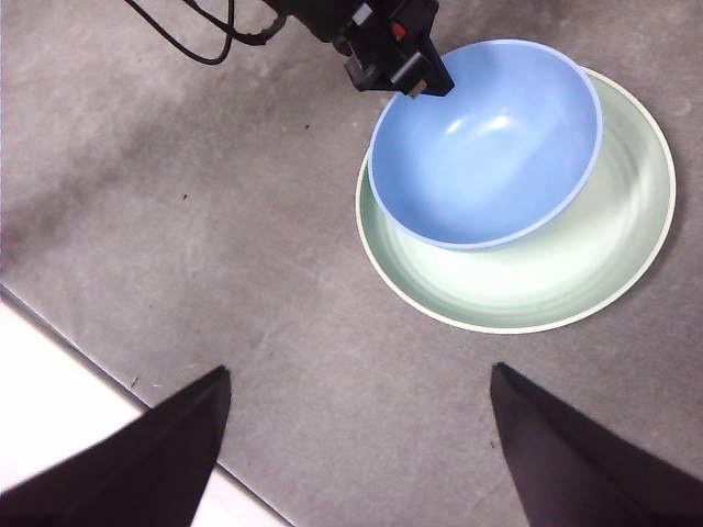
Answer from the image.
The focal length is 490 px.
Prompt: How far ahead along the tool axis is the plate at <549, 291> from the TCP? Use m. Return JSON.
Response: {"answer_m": 0.183}

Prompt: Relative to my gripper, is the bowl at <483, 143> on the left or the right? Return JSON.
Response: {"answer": "right"}

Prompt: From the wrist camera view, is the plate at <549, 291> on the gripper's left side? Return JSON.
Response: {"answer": false}

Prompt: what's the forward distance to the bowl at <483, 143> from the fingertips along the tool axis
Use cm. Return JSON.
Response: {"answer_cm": 25.1}

